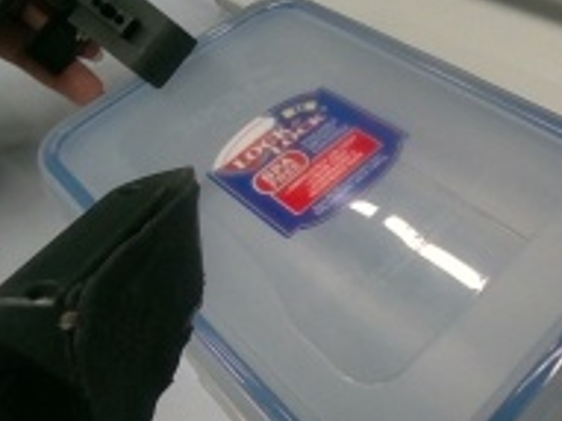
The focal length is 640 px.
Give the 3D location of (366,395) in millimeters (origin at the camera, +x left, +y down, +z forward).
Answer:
(-20, 42, 146)

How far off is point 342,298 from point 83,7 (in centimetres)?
14.6

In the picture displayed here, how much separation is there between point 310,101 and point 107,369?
159 mm

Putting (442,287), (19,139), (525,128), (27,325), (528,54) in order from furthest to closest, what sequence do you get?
(19,139), (528,54), (525,128), (442,287), (27,325)

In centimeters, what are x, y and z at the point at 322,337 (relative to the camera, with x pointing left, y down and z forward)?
(-1.1, 3.1, 16.0)

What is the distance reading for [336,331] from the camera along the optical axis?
0.160 meters

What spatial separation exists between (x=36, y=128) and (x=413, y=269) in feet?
0.891

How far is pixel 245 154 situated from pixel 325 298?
0.063m

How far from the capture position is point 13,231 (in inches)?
12.64

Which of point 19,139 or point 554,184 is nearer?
point 554,184

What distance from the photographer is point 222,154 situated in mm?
213

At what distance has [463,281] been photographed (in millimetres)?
158

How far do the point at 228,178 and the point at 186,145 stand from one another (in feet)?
0.089

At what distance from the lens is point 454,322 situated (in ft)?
0.497

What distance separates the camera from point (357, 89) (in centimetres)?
21.8

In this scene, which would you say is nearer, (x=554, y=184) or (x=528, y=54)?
(x=554, y=184)

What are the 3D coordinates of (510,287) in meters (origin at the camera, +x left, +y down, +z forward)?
(-0.057, 0.019, 0.153)

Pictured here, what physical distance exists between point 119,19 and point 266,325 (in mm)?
129

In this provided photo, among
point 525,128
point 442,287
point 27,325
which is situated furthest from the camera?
point 525,128

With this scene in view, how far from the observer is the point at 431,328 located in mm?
152

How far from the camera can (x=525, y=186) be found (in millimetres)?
172

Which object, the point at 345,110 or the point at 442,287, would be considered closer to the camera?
the point at 442,287

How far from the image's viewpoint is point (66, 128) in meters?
0.247
